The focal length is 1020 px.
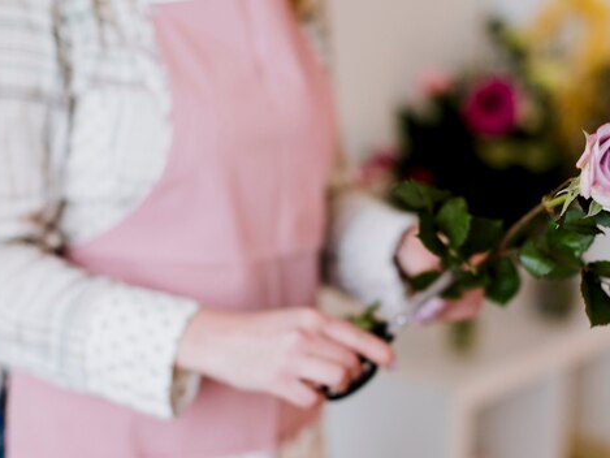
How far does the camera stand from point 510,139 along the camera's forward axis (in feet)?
6.14

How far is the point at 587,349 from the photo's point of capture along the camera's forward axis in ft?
6.72

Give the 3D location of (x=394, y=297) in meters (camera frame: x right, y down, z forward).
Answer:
(0.09, 0.07, 1.04)

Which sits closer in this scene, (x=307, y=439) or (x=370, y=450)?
(x=307, y=439)

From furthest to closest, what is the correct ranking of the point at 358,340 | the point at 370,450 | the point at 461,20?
the point at 461,20 > the point at 370,450 > the point at 358,340

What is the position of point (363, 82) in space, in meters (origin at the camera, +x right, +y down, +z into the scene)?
(0.11, -0.28, 1.92)

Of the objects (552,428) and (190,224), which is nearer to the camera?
(190,224)

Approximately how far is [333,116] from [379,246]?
149 mm

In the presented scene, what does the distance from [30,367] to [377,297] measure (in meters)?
0.38

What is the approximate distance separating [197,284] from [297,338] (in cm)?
16

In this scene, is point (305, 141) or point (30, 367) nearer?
point (30, 367)

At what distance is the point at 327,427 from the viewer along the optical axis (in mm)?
1796

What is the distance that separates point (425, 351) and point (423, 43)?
0.67 metres

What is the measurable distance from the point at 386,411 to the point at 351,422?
0.10 meters

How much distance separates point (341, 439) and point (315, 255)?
0.84 m

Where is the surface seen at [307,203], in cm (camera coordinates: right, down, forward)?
(0, -2, 100)

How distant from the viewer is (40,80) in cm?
82

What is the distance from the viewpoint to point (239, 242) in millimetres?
928

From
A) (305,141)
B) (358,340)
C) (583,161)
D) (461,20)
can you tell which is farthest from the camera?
(461,20)

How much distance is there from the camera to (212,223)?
2.99 feet

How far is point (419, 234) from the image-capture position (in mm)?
781

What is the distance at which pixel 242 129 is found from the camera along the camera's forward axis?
0.90 meters

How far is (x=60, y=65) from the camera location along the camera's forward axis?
0.83 metres
